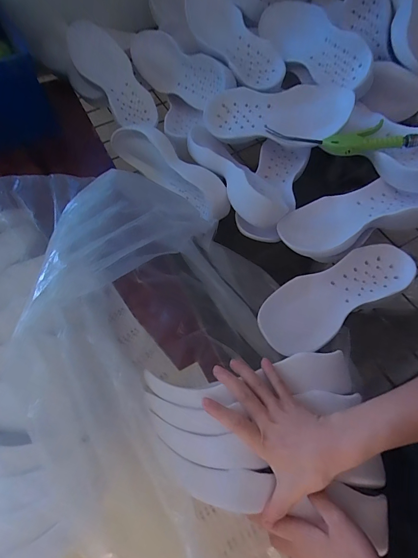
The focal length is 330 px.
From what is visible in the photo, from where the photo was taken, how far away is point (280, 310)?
0.550 m

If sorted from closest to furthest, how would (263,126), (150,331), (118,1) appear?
(150,331) < (263,126) < (118,1)

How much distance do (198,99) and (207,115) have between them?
0.084 metres

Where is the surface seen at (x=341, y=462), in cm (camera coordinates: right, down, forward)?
(13.1, 18.1, 33.0)

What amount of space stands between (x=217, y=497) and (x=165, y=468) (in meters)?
0.063

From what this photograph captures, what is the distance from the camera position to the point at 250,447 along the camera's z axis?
14.34 inches

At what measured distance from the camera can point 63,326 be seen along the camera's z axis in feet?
1.308

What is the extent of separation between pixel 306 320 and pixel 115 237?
1.074 ft

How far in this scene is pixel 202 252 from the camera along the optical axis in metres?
0.590

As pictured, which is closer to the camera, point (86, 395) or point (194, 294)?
point (86, 395)

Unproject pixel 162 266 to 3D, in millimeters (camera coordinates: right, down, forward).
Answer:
(-83, -23, 599)

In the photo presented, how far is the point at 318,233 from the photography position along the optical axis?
0.610m

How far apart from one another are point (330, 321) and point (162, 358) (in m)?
0.281

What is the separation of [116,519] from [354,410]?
26.8cm

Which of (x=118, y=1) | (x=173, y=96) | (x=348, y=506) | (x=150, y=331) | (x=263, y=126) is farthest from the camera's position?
(x=118, y=1)

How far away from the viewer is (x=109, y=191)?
486mm

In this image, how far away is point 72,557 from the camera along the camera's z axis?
0.313 m

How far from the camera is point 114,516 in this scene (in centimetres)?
33.6

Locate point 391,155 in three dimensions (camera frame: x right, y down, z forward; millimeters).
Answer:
(319, -215, 582)

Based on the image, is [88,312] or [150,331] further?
[150,331]

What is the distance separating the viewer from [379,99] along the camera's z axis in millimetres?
685

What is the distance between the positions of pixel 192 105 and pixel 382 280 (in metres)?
0.582
